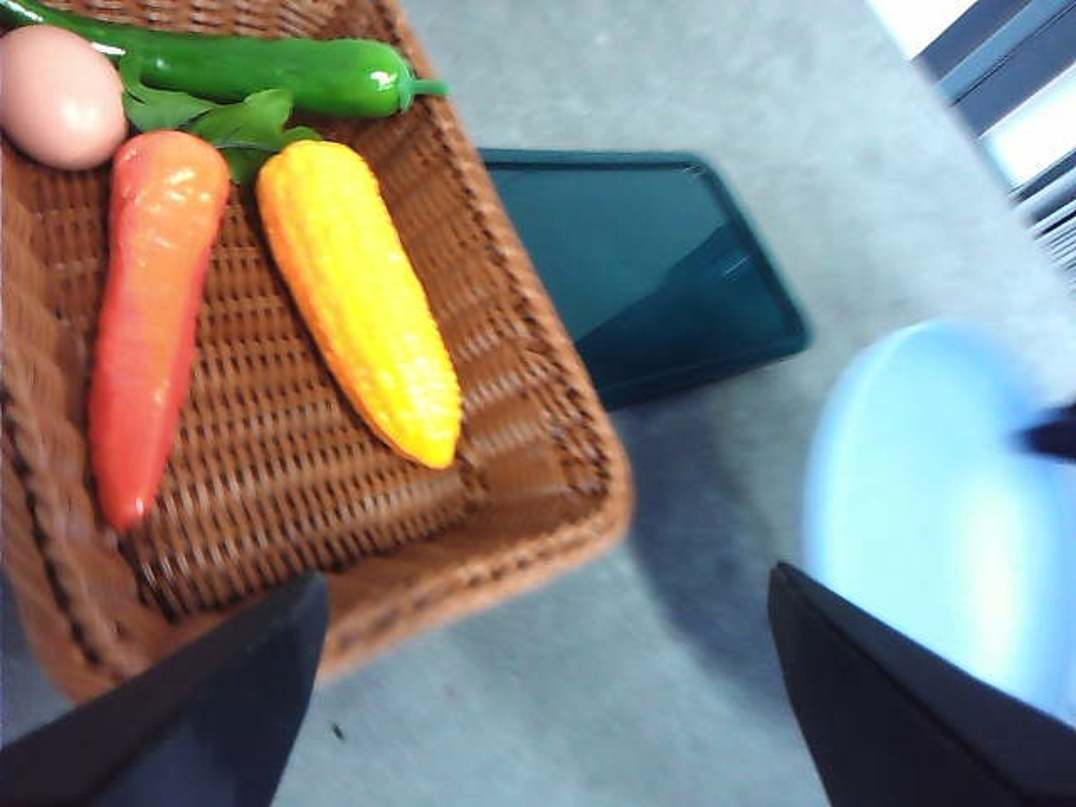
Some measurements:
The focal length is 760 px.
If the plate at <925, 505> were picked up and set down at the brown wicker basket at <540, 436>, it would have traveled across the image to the left.
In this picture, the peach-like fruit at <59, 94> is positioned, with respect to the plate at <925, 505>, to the left.
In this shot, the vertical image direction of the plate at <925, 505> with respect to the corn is down.
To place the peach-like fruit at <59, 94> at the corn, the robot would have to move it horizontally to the right in the image.
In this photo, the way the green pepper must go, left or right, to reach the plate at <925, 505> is right.
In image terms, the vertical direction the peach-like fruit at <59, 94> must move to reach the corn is down.
